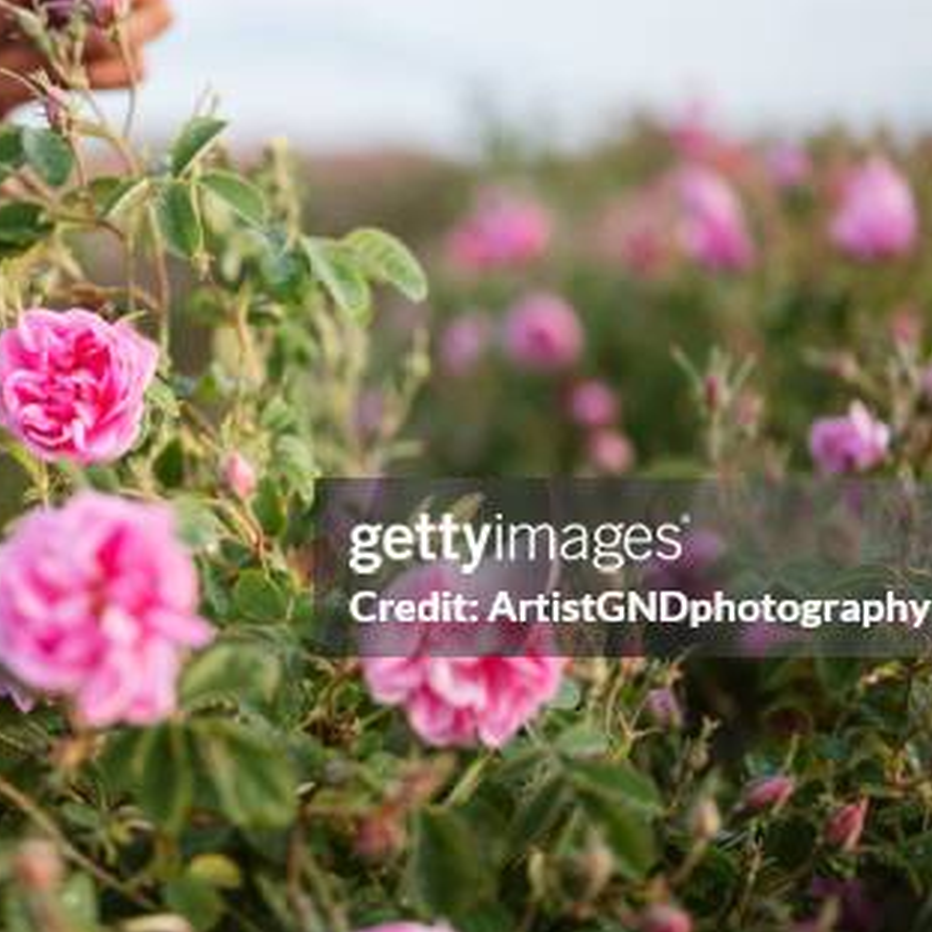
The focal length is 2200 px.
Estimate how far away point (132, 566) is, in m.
0.65
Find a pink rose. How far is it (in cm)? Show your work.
Location: (97, 607)
Edges: (43, 509), (156, 721)
Size in the image = sqrt((156 - 43)^2 + (721 - 509)^2) = 240 px
True size: about 7.1 cm
Depth = focal length * true size / size in the image = 2200 * 7.1 / 240 = 65.1 cm
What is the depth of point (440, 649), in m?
0.71
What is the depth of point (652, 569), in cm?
90.9
